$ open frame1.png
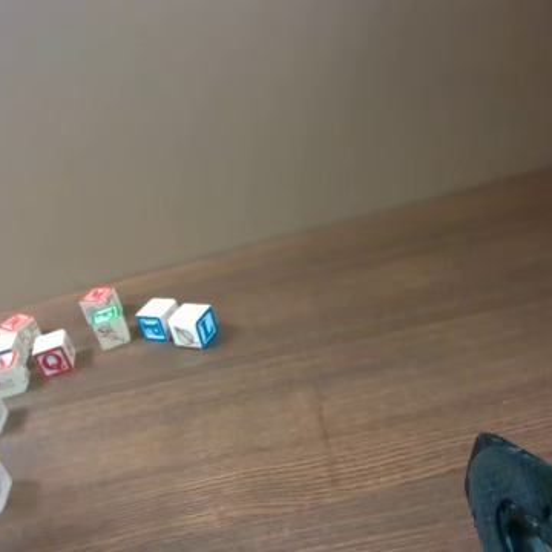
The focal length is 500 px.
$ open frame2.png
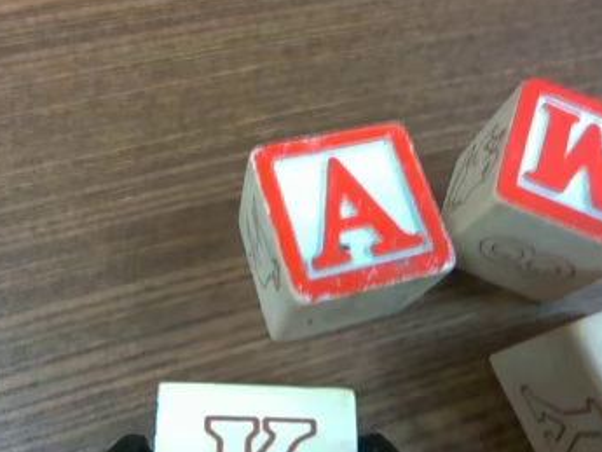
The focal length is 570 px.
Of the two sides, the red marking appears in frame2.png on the right.
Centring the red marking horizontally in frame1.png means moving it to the right.
